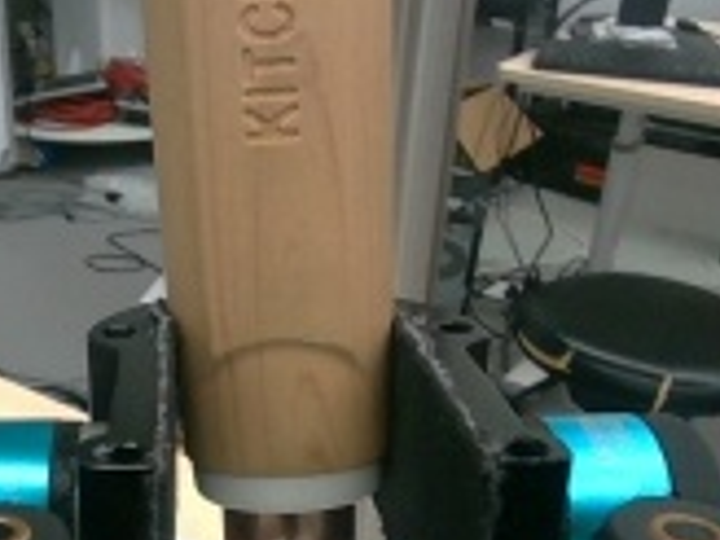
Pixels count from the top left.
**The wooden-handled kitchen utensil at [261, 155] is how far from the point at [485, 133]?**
About 2619 mm.

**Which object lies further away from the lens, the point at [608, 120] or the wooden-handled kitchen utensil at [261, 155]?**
The point at [608, 120].

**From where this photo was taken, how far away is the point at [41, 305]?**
About 2055 mm.

